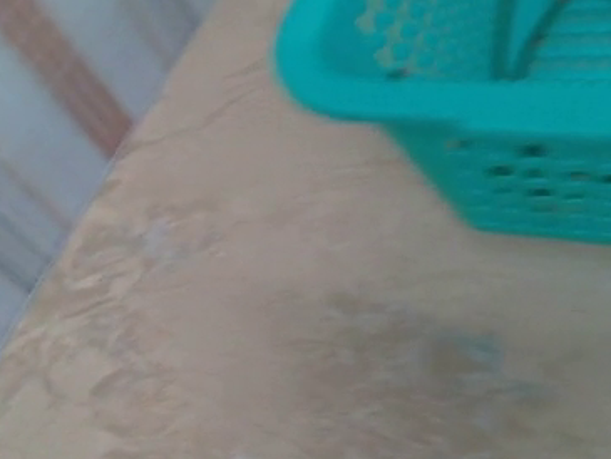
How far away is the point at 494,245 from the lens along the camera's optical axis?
0.25 metres

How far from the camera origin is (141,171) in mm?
354

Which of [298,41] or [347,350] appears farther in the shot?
[347,350]

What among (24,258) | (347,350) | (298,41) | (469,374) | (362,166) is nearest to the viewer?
(298,41)

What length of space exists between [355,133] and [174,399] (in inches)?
5.83

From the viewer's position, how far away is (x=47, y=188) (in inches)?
16.15

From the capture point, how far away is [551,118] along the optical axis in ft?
0.47

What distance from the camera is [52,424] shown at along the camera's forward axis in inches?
10.84

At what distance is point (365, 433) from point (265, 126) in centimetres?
17.5

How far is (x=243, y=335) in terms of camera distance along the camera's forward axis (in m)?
0.27

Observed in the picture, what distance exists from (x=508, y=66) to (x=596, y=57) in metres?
0.04

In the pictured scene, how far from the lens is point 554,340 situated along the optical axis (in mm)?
222

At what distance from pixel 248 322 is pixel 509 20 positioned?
0.600 feet

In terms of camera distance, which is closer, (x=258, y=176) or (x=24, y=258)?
(x=258, y=176)

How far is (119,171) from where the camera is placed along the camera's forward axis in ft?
1.18

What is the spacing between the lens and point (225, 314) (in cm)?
27.9

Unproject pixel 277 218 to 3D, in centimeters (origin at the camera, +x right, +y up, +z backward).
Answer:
(-1.3, 0.4, -30.1)

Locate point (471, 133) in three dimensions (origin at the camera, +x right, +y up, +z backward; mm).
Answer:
(39, 22, -155)

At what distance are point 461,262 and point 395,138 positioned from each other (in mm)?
74

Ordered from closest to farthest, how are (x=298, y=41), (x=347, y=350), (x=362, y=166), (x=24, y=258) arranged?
1. (x=298, y=41)
2. (x=347, y=350)
3. (x=362, y=166)
4. (x=24, y=258)

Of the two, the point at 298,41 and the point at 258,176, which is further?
the point at 258,176

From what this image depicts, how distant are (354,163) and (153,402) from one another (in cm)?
13.8

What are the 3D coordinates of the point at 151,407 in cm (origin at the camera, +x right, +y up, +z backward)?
(-6.3, -7.3, -26.3)
